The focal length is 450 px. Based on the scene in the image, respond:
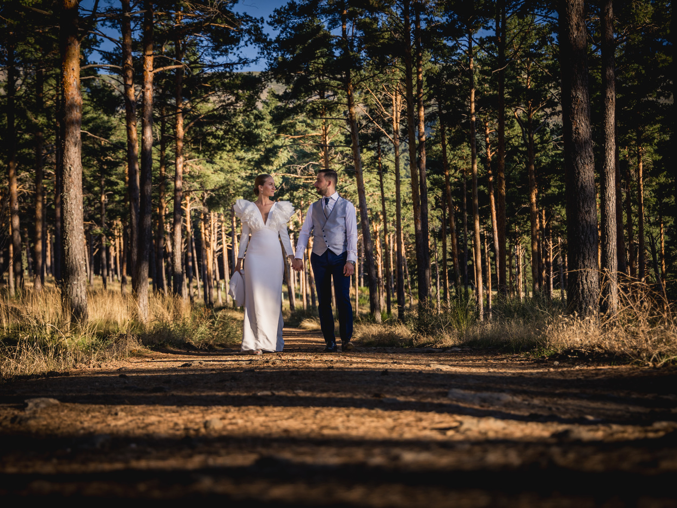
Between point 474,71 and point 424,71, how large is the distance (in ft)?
7.45

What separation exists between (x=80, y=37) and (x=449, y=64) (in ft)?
51.7

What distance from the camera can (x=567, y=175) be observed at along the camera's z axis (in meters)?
7.11

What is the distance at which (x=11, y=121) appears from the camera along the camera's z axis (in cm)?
1876

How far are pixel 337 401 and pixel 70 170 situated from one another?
7.54 meters

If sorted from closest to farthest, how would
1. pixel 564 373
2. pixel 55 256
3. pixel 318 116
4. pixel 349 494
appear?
pixel 349 494 → pixel 564 373 → pixel 318 116 → pixel 55 256

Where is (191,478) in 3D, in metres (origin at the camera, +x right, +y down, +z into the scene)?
(-0.55, 0.83, 1.67)

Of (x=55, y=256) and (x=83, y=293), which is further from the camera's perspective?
(x=55, y=256)

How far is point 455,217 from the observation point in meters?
41.4

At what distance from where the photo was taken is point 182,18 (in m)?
14.2

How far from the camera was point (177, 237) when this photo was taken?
754 inches

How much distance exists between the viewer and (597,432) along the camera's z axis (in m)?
2.17

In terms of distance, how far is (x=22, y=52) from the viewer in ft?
55.4

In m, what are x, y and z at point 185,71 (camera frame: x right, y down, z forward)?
(-5.60, -6.68, 16.48)

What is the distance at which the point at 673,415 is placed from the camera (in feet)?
8.52

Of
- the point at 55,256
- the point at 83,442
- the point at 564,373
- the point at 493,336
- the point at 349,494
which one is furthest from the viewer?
the point at 55,256

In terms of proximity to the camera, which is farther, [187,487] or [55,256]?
[55,256]

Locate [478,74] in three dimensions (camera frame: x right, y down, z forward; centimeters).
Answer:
(624, -800, 2023)

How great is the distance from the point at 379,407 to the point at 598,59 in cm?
2088

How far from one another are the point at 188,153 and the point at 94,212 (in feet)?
65.4

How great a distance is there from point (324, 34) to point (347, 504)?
18.9 meters

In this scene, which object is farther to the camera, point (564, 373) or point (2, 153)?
point (2, 153)

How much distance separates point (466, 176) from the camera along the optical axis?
1332 inches
